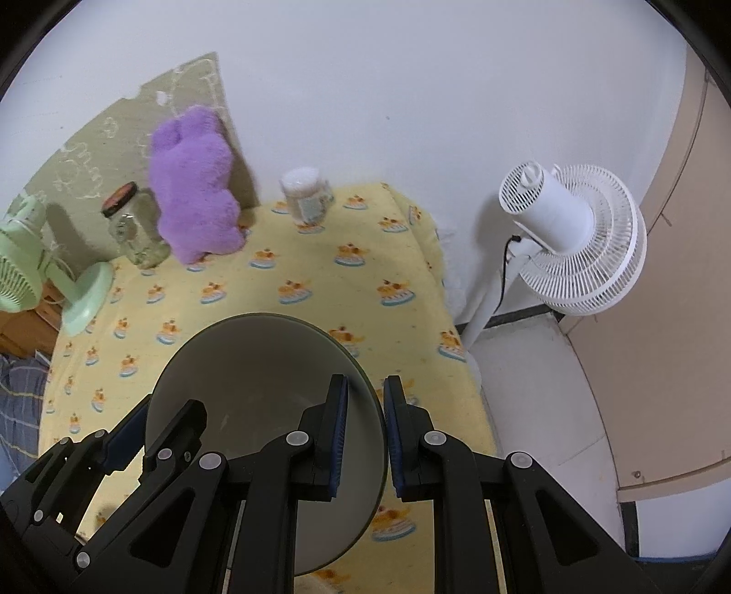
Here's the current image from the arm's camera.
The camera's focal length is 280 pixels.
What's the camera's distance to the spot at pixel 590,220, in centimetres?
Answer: 33.0 centimetres
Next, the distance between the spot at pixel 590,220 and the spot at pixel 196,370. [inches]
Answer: 21.0 inches
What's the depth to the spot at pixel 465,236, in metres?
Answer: 0.602 metres
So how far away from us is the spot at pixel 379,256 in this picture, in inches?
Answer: 13.6 inches
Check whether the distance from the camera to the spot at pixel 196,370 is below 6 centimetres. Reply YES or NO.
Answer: NO
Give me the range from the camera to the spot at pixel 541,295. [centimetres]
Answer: 42.7 centimetres
